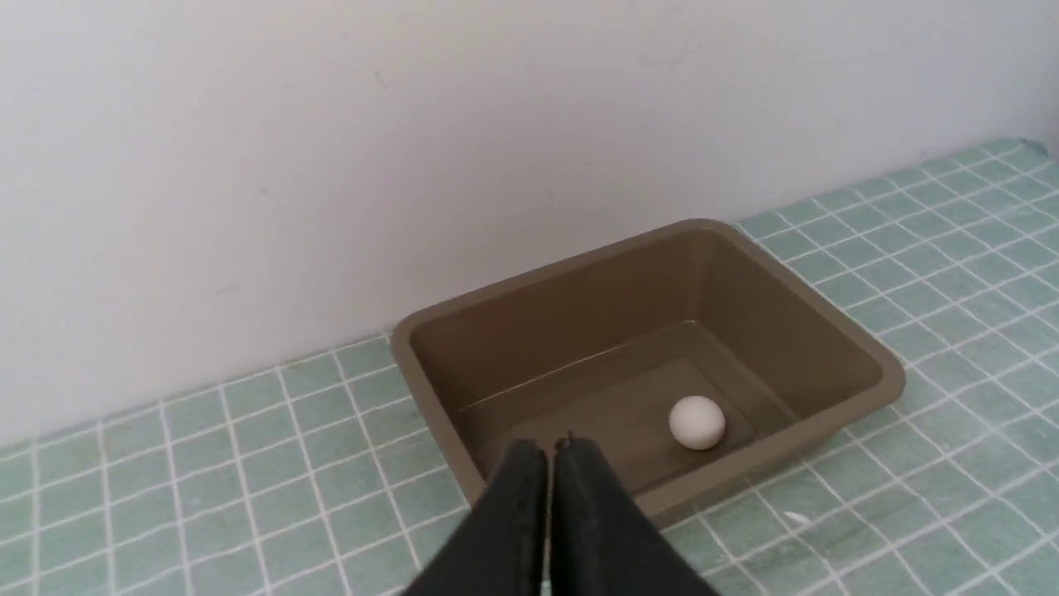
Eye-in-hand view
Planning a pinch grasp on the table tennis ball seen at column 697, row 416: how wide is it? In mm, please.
40
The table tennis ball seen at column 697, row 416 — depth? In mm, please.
546
